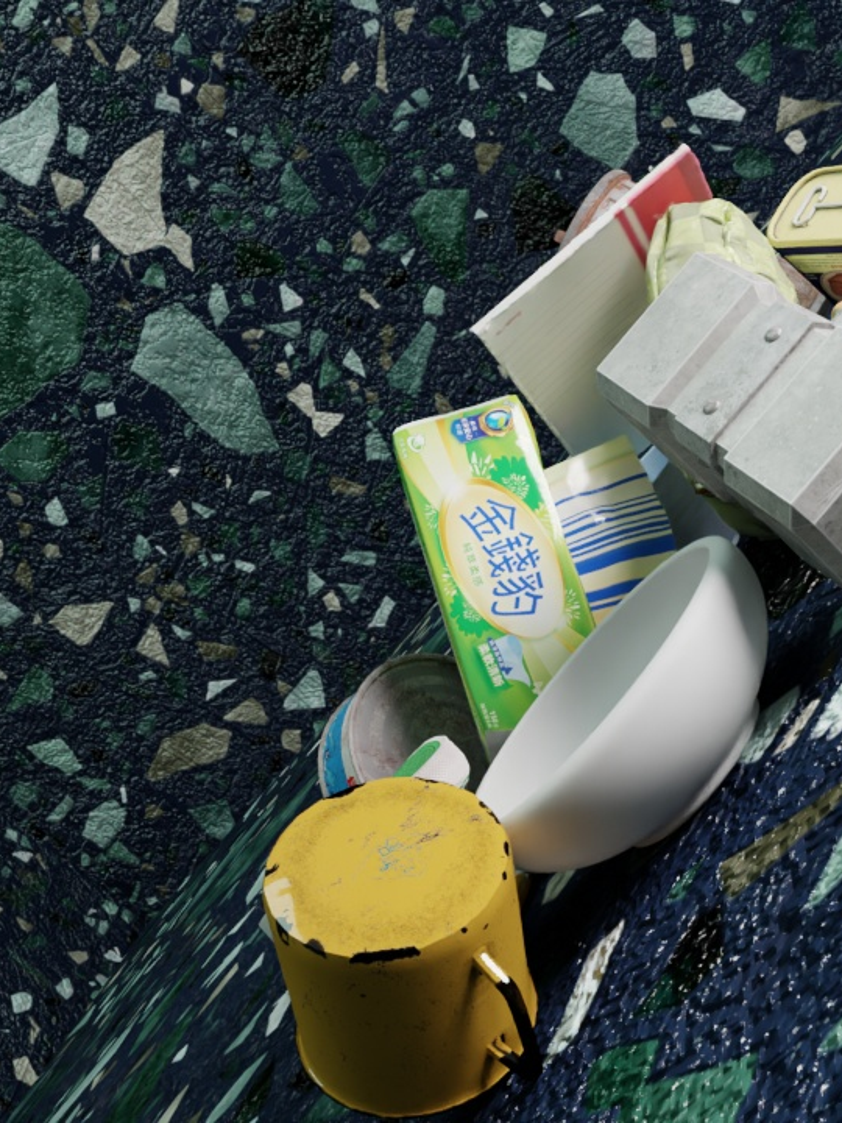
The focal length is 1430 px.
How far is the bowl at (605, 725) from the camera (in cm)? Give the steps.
Edge pixels: (761, 587), (513, 860)
Actual span: about 16.5 cm
Span in the image = sqrt((761 - 513)^2 + (860 - 587)^2) = 369 px
Depth = focal length * actual span / span in the image = 1430 * 16.5 / 369 = 63.9 cm
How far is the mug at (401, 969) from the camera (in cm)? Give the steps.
Edge pixels: (401, 778), (401, 1117)
Actual span: about 13.4 cm
Span in the image = 1117 - 778 = 339 px
Depth = focal length * actual span / span in the image = 1430 * 13.4 / 339 = 56.5 cm
